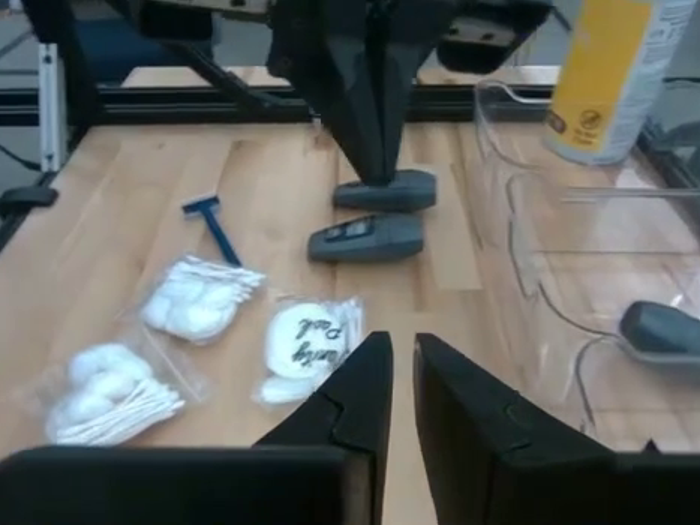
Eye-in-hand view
Input: From where this photo was taken, how far away is the surface at <3, 77>? I need it in meters.
Output: 2.576
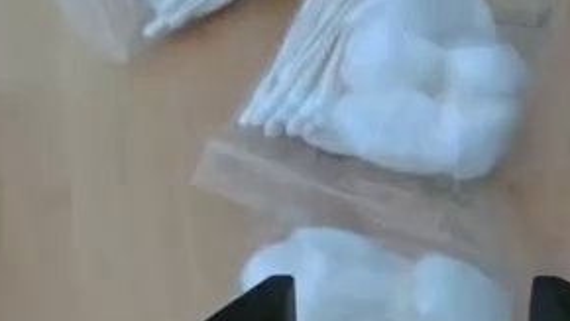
Input: From where this photo was taken, how far away is the surface at <453, 174>? I need it in meters.
Output: 0.188
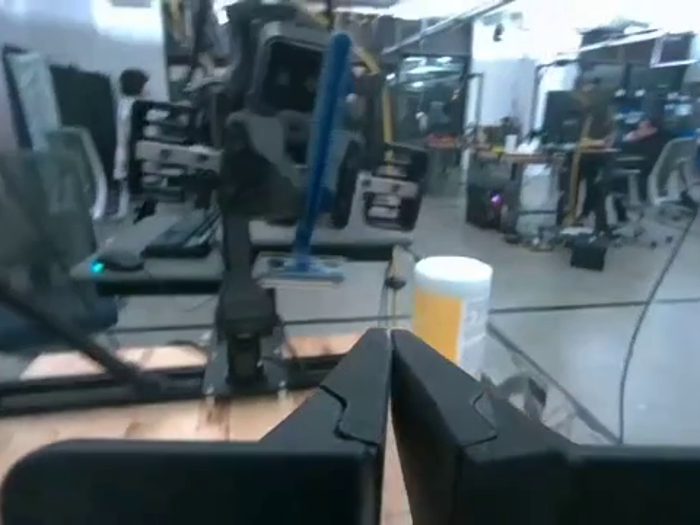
Input: From where this photo was taken, how far away is the surface at <595, 204>? I need it in meters.
Output: 4.755
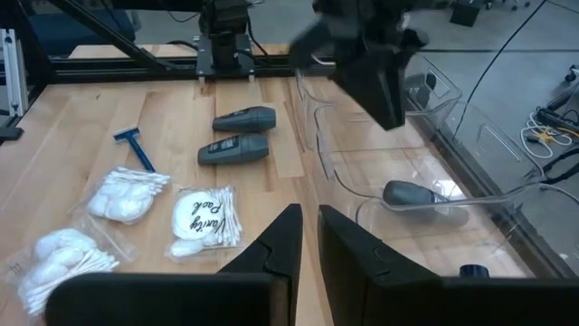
Input: From where this photo was taken, how far away is the surface at <534, 84>? I need it in meters.
Output: 2.610
